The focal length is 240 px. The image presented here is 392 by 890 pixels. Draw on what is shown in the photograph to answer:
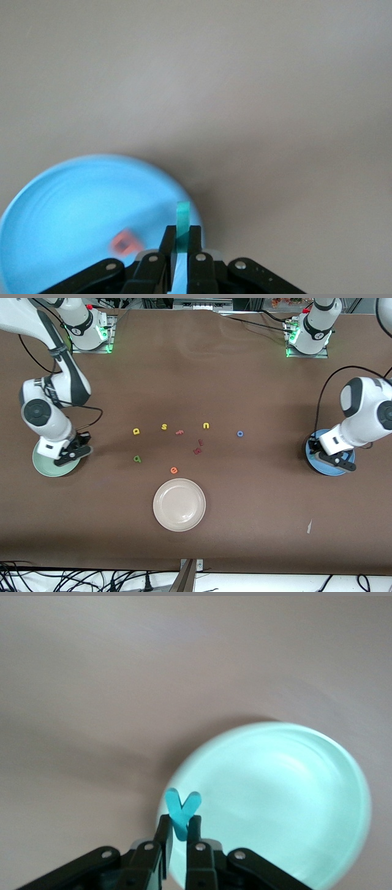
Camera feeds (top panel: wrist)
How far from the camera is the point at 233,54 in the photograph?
0.830ft

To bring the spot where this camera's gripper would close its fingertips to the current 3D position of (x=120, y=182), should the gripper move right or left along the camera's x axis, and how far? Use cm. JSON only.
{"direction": "left", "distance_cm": 7.1}

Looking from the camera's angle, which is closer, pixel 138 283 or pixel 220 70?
pixel 138 283

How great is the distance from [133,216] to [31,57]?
7.45 inches

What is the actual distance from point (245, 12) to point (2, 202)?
32.2cm

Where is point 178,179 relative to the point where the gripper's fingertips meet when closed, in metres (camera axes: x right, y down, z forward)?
(-0.011, -0.030, 0.097)

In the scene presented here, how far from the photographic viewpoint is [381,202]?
294 mm

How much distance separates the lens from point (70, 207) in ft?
0.809

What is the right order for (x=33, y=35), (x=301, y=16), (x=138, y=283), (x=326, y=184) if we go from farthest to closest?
(x=326, y=184) → (x=301, y=16) → (x=33, y=35) → (x=138, y=283)

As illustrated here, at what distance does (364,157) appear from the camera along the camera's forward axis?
284 millimetres

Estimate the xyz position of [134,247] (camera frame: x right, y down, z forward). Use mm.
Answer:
(-69, 106, 257)

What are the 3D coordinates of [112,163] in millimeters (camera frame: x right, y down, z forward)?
(-84, 13, 236)

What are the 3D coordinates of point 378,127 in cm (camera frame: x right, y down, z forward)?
(21.6, -2.6, 28.2)

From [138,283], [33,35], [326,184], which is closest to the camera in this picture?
[138,283]

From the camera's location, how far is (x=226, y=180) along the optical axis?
26.8cm

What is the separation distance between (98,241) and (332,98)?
30.7cm

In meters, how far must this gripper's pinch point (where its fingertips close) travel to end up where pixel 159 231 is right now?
0.103

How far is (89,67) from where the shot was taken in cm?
23.8

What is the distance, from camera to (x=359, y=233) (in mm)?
295

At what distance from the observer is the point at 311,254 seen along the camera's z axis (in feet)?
0.953

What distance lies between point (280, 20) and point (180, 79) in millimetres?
126

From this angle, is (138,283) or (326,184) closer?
(138,283)

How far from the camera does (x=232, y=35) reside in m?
0.251

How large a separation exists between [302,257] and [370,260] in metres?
0.094

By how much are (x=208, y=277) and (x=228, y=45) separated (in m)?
0.227

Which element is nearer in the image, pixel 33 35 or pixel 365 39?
pixel 33 35

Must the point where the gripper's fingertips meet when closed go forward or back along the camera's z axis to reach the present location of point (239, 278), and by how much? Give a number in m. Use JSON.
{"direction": "back", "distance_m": 0.063}
